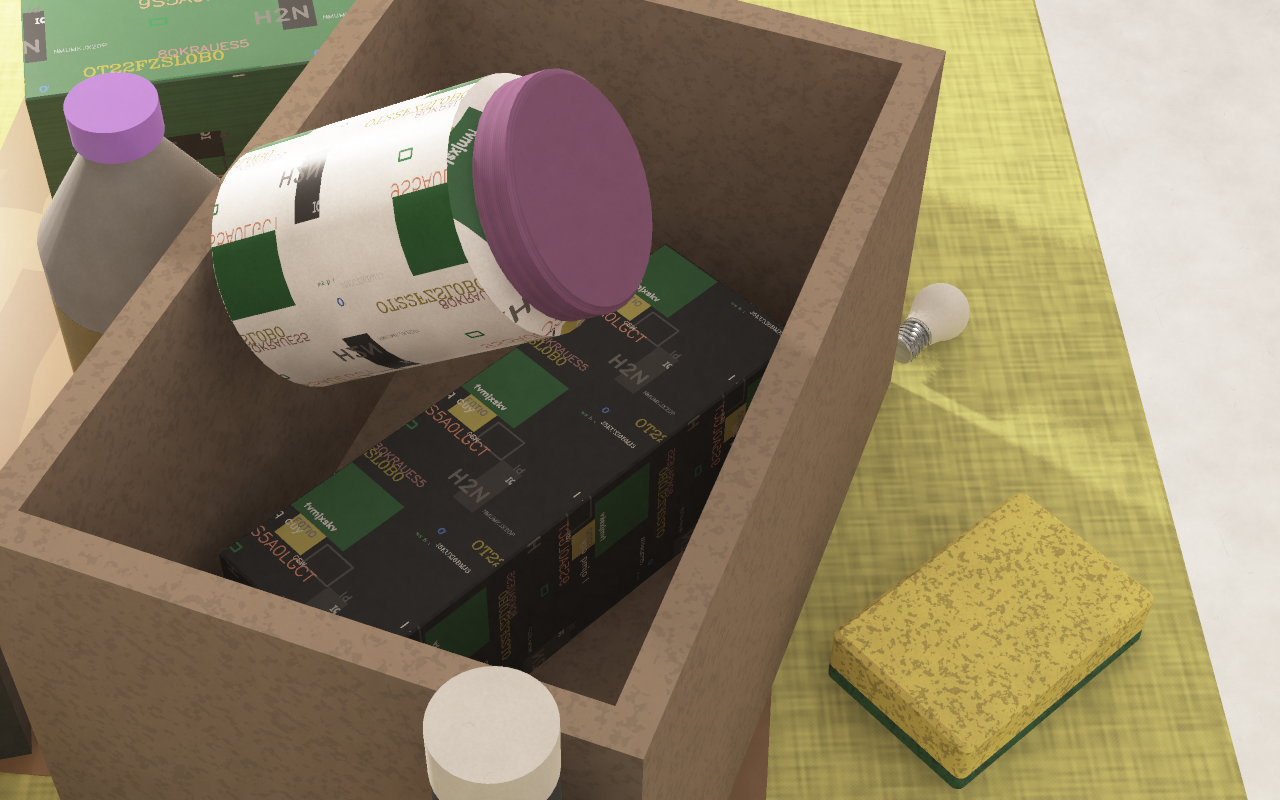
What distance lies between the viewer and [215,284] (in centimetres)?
63.0

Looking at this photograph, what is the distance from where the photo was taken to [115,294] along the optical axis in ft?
2.175

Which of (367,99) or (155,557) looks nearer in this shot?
(155,557)

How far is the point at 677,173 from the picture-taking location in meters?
0.760

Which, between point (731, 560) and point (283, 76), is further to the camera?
point (283, 76)

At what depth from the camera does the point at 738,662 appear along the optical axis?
61.9 centimetres

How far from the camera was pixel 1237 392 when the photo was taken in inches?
68.61

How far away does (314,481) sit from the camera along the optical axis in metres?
0.758

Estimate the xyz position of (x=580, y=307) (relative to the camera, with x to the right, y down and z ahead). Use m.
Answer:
(-0.017, -0.026, 0.572)

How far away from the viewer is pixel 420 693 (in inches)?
20.44

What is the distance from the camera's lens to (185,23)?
2.752 feet

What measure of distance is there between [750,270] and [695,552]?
0.840 ft

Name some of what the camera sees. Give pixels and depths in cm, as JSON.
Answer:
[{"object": "jar", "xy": [433, 228], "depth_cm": 56.4}, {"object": "bulb", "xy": [932, 320], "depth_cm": 81.4}]

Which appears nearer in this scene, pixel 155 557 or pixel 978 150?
pixel 155 557

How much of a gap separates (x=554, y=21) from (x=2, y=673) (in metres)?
0.297

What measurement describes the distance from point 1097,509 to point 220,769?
35.8cm

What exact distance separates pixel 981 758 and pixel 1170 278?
1.227 m

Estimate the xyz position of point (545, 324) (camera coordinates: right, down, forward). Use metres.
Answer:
(-0.028, -0.022, 0.584)
